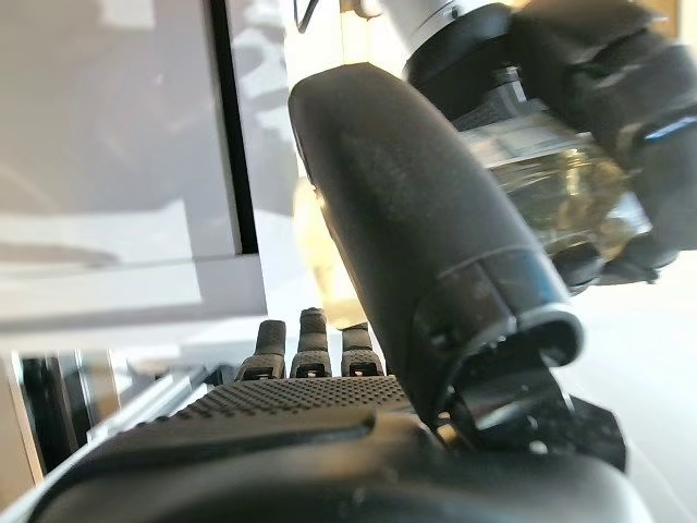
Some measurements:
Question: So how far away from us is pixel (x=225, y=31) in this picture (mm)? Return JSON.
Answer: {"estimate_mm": 260}

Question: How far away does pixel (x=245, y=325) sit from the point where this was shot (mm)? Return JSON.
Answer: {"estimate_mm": 307}

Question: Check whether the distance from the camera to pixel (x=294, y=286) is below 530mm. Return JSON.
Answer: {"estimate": true}

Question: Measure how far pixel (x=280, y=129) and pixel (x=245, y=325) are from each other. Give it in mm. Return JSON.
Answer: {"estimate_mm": 175}

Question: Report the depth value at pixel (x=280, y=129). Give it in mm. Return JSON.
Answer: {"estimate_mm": 252}

